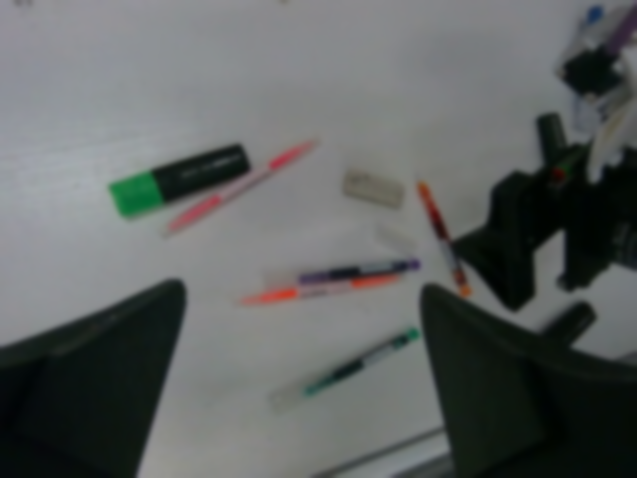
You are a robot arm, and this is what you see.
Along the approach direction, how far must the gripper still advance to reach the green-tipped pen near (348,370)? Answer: 1.7 inches
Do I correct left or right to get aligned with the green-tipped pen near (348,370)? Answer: Right
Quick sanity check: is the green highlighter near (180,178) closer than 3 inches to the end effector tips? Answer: No
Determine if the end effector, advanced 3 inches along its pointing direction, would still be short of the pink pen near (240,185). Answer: Yes
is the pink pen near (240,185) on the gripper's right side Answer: No
